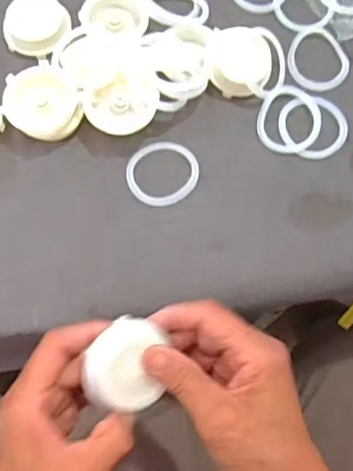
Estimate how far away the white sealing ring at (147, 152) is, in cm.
45.4
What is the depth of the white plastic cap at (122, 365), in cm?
34.9
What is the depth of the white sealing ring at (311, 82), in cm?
49.1
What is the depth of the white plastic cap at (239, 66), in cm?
47.1
